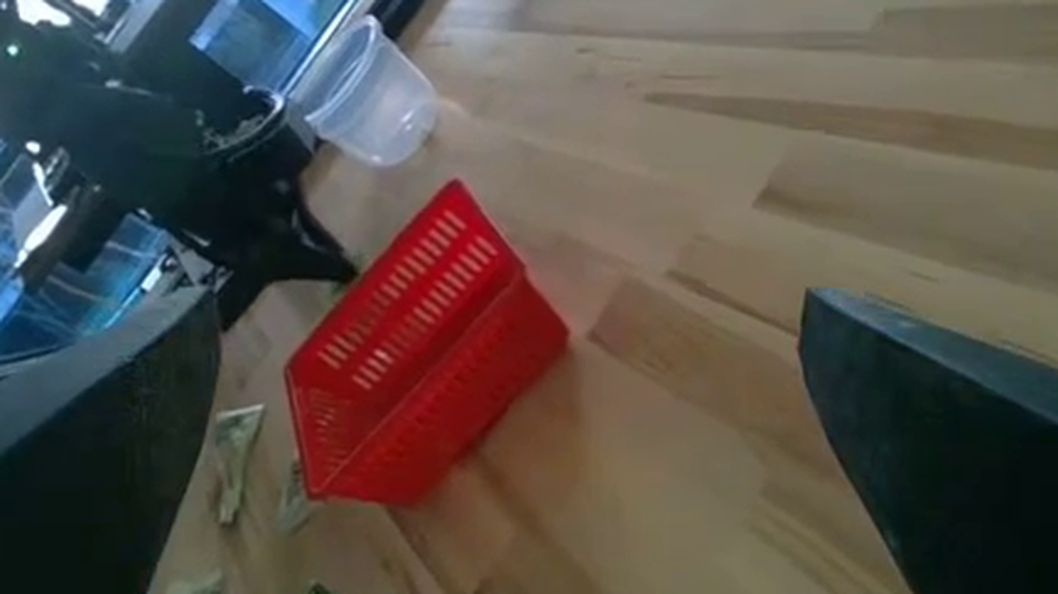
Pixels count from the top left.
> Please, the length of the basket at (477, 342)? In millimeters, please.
About 168 mm.
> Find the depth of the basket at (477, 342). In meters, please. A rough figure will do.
About 0.36 m.
